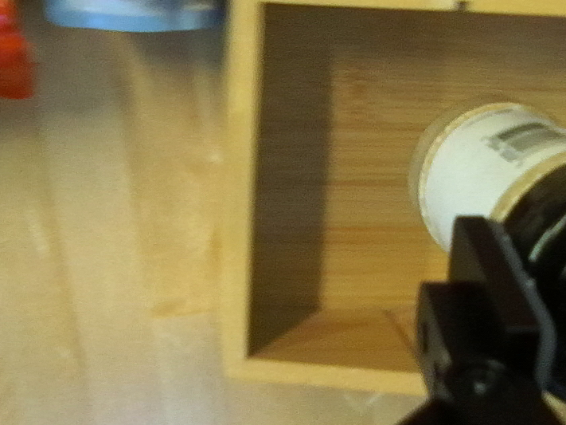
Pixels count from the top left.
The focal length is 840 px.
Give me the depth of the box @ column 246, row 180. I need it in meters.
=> The depth is 0.259 meters.
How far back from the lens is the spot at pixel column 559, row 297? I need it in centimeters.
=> Depth: 14.3 centimeters.
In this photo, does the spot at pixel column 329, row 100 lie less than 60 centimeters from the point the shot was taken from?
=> yep
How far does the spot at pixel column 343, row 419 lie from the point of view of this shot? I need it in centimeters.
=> About 34.5 centimeters from the camera.
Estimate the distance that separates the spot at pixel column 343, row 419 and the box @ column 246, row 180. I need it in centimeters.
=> ~13.4 centimeters
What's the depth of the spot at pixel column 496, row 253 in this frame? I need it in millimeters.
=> Roughly 157 millimeters.
